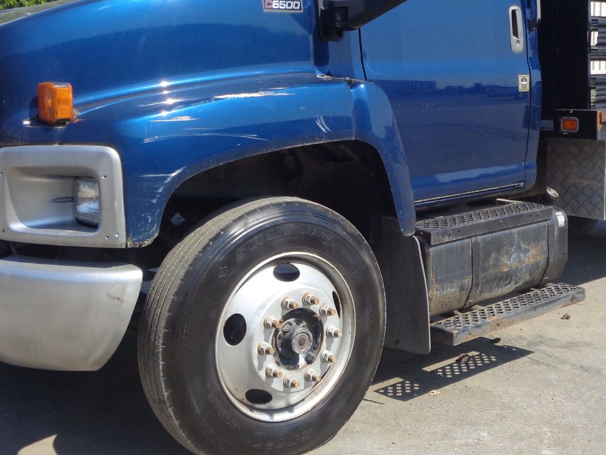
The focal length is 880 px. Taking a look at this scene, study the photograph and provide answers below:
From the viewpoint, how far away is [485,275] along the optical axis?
4154mm

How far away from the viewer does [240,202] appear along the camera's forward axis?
11.0 feet

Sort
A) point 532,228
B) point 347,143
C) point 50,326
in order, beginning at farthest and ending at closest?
1. point 532,228
2. point 347,143
3. point 50,326

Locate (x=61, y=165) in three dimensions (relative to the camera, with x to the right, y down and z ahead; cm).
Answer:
(-79, -21, 294)

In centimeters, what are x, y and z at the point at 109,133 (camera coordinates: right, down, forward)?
(-63, -31, 294)

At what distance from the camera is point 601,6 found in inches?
189

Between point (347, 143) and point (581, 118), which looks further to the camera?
point (581, 118)

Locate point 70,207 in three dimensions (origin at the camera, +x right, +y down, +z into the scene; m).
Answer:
(-0.78, -0.07, 3.07)

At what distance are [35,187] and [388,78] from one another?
155 centimetres

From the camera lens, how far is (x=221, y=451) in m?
3.28

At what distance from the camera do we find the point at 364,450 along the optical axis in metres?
3.63

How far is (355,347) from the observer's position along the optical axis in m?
3.59

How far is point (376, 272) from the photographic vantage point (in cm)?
362

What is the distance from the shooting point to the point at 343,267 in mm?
3488

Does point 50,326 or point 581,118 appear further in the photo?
point 581,118

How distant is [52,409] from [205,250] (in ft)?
4.80

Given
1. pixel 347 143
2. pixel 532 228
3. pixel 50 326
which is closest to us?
pixel 50 326

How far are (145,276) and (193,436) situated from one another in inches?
24.7

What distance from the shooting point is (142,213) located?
2.98m

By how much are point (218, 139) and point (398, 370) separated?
1958 mm

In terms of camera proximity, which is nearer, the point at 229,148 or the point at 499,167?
the point at 229,148

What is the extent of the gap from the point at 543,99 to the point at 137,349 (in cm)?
265

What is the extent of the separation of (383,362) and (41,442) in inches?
69.5
